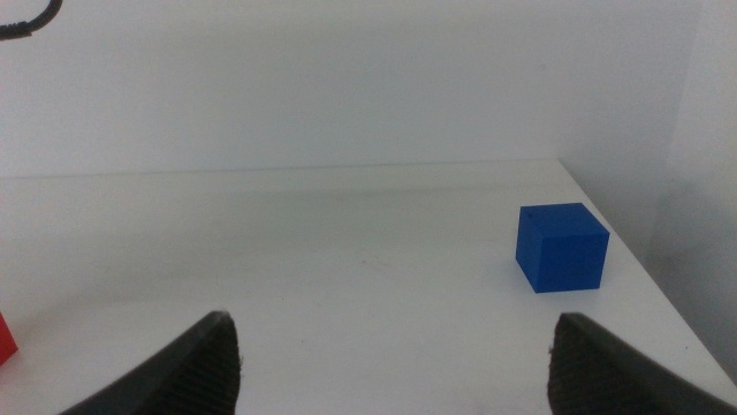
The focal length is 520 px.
Edge to edge, the blue cube at [561, 247] spans 69 mm.
The estimated depth of the blue cube at [561, 247] from the camera is 379 mm.
